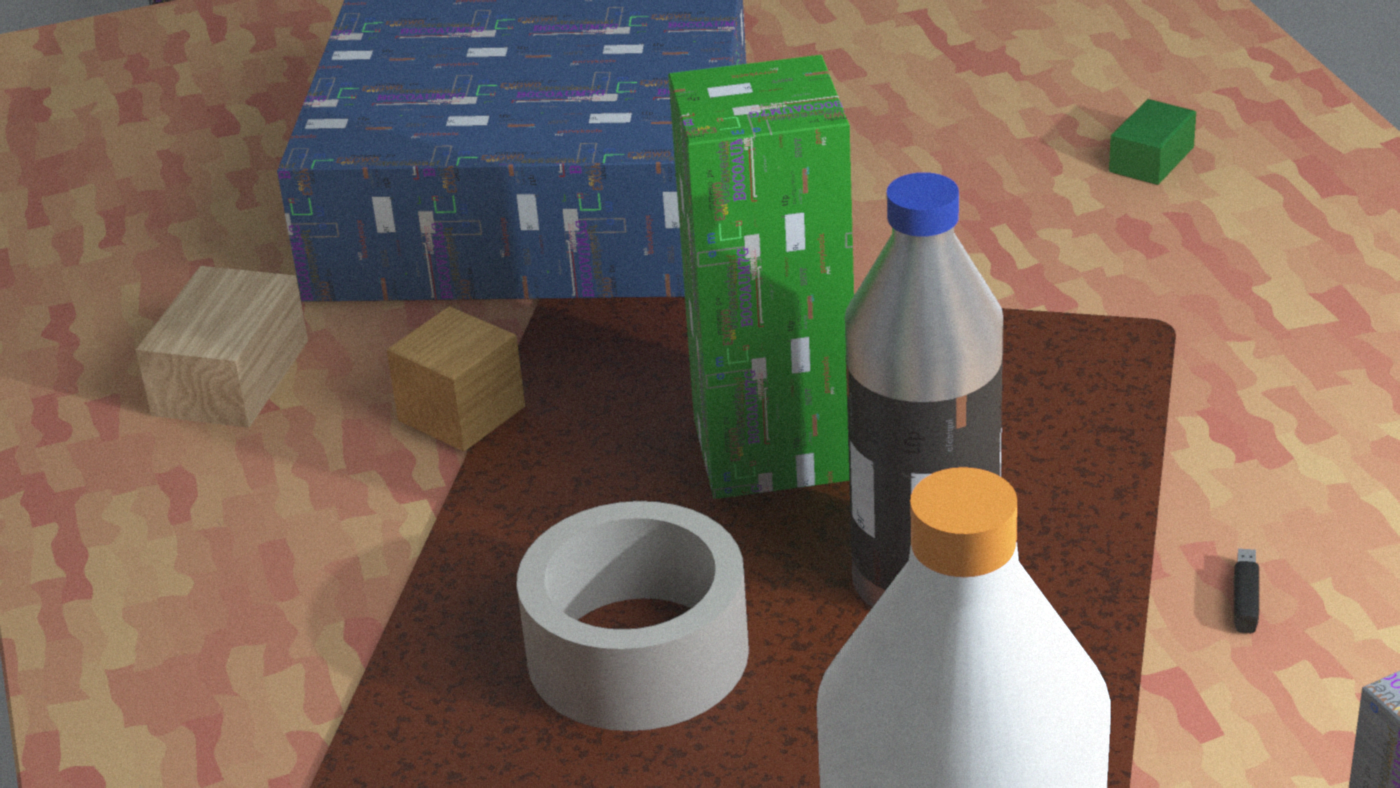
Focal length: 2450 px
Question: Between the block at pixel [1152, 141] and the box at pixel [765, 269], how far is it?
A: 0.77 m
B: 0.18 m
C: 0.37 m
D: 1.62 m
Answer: C: 0.37 m

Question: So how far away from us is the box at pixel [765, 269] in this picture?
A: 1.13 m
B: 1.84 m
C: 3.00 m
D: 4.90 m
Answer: A: 1.13 m

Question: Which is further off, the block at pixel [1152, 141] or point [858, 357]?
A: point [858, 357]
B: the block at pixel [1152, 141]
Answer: B: the block at pixel [1152, 141]

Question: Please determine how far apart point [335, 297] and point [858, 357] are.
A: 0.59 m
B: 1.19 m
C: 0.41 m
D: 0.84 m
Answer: C: 0.41 m

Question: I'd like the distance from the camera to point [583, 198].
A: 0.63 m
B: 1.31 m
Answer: B: 1.31 m

